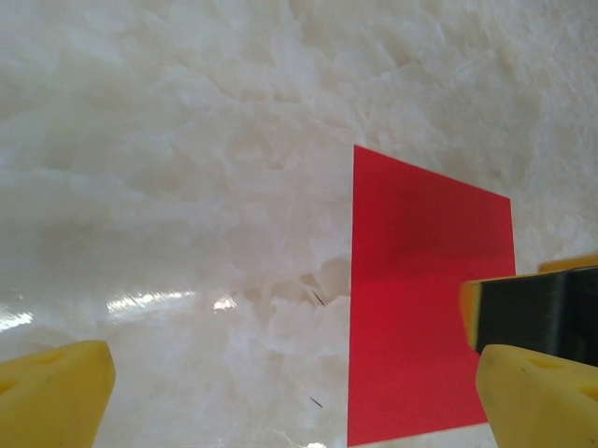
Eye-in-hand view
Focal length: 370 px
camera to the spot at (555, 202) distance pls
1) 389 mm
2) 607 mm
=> 1
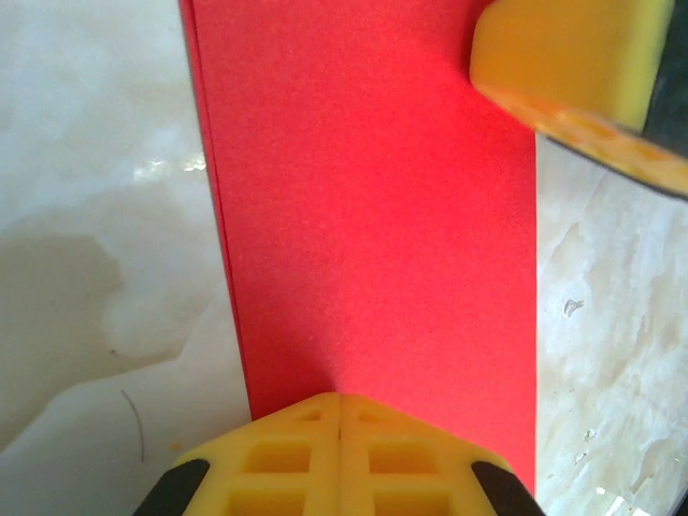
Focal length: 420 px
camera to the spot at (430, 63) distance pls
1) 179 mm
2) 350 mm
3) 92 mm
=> 3
